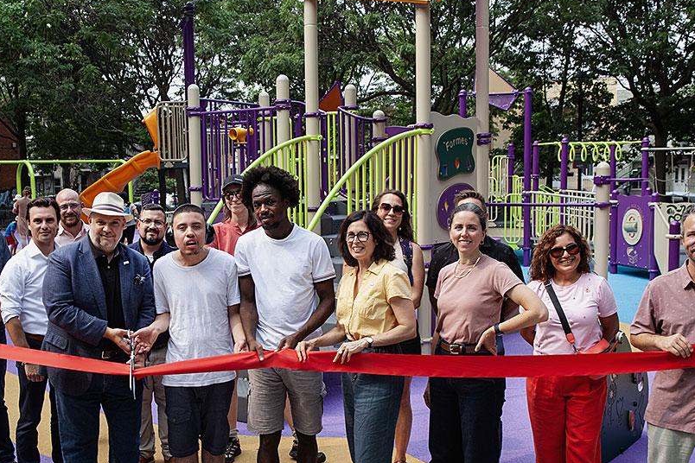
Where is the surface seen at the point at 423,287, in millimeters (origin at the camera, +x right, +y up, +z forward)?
(474, -351, 5177)

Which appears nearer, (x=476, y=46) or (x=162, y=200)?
(x=476, y=46)

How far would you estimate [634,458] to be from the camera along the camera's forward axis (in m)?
5.45

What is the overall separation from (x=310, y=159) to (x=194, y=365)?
4823 millimetres

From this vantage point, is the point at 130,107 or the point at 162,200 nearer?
the point at 162,200

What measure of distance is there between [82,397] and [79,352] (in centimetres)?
25

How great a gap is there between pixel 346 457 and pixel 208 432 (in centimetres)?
152

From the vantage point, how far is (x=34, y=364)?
15.1 feet

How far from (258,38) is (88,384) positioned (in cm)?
2230

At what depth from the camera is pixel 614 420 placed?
524 cm

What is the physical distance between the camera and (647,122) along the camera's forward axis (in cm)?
2857

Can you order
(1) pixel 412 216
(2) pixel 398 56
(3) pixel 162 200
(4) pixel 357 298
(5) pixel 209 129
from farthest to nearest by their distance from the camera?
(2) pixel 398 56, (3) pixel 162 200, (5) pixel 209 129, (1) pixel 412 216, (4) pixel 357 298

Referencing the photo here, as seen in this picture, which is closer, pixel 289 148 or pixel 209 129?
pixel 289 148

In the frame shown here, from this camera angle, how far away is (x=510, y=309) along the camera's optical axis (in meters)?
4.10

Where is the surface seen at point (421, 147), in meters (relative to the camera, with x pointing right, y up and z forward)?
(0.66, 0.75, 7.43)

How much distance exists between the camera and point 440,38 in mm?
24781

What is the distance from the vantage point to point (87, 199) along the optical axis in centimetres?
1224

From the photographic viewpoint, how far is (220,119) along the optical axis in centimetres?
1120

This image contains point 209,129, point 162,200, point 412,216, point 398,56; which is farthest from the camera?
point 398,56

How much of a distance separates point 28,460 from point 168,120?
30.2 ft

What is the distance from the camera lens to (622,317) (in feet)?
34.3

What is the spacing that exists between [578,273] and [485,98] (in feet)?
14.0

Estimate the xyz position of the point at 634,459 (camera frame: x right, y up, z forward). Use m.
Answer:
(1.90, -1.51, 5.43)
